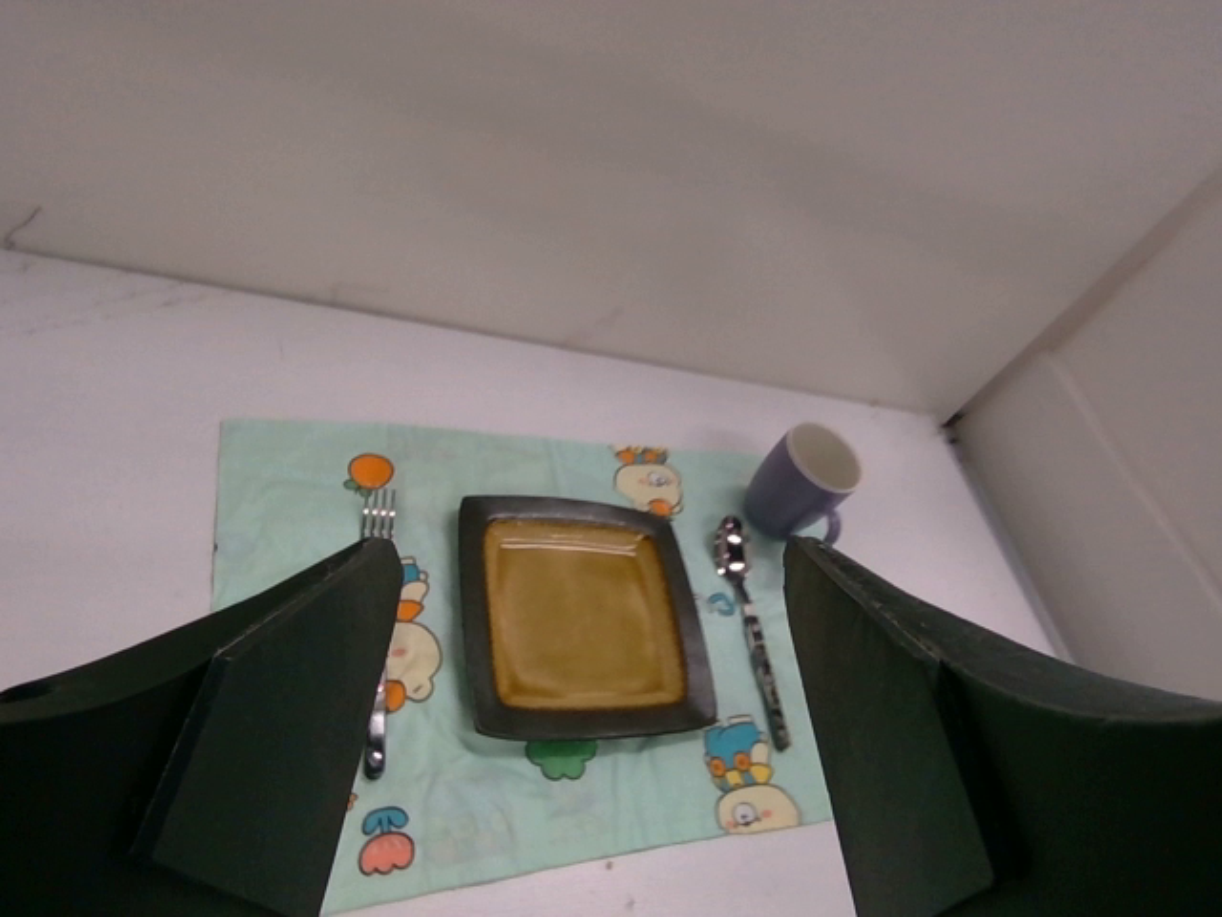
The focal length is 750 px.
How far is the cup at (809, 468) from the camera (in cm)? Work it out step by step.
Physical size ≈ 11.1 cm
Edges: (783, 537), (825, 429)
Apparent size = √((825 − 783)² + (537 − 429)²) = 116 px
Distance from the camera = focal length × physical size / apparent size = 750 × 11.1 / 116 = 71.8 cm
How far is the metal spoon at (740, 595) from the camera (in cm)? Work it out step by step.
Physical size ≈ 19.5 cm
Edges: (724, 519), (771, 737)
Apparent size = √((771 − 724)² + (737 − 519)²) = 223 px
Distance from the camera = focal length × physical size / apparent size = 750 × 19.5 / 223 = 65.6 cm
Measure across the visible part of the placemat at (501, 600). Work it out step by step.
Physical size ≈ 35.1 cm
Edges: (470, 432), (552, 866)
Apparent size = √((552 − 470)² + (866 − 432)²) = 442 px
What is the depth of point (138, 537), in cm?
49.8
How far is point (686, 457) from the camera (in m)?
0.76
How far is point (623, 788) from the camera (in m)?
0.53
